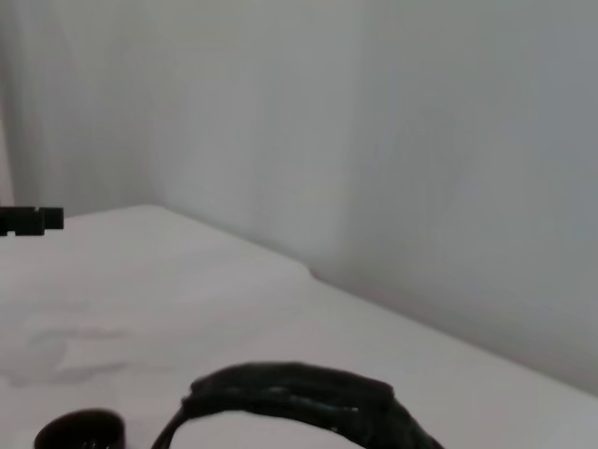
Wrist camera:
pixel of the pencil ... Can't see any pencil.
